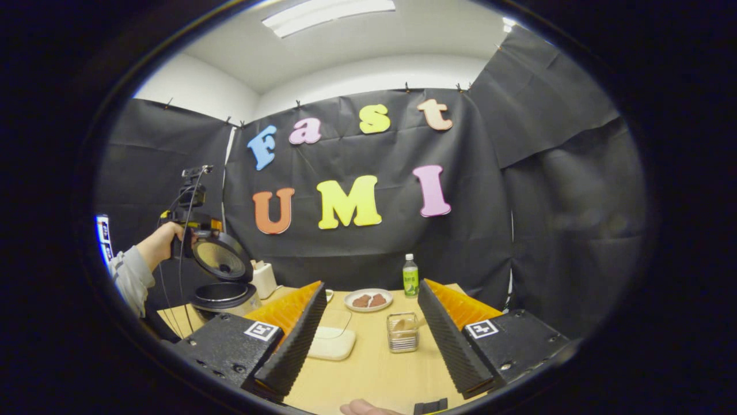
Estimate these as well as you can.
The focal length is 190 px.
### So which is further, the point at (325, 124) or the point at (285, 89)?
The point at (285, 89).

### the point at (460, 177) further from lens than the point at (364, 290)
Yes.

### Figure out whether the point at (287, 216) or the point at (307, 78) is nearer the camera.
The point at (287, 216).

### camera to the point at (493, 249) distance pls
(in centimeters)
Around 88.7 cm.

